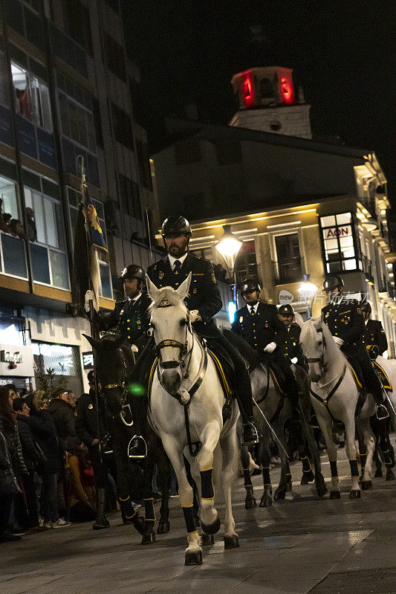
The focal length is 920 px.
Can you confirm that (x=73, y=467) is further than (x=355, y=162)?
No

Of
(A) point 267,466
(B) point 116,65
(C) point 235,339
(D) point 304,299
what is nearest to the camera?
(C) point 235,339

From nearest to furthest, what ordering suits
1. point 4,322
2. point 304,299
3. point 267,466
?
point 267,466
point 4,322
point 304,299

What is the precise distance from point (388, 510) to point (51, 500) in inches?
250

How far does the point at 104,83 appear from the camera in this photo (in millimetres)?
35785

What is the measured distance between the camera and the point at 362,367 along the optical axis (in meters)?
15.0

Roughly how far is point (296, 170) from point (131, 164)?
81.8 feet

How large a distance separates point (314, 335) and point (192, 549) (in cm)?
574

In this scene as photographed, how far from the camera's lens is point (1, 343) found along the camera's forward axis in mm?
24343

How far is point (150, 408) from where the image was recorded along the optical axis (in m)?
9.45

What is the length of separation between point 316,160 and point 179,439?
53842 millimetres

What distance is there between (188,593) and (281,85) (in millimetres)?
74199

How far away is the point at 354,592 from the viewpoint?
6.32 metres

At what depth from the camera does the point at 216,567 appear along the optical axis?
26.7 feet

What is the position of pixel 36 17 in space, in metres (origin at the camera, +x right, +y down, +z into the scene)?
(-5.22, -9.00, 29.64)

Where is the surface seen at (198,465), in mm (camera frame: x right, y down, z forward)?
(7, 1619, 8867)

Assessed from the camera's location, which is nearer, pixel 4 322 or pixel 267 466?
pixel 267 466

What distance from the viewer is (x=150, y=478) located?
1161 centimetres

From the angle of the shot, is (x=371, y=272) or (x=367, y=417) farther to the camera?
(x=371, y=272)

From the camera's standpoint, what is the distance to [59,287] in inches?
1108

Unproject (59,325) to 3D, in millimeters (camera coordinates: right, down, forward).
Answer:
(-4418, 903, 29406)

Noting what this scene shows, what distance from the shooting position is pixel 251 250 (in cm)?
5881

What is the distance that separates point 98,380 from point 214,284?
3519 millimetres
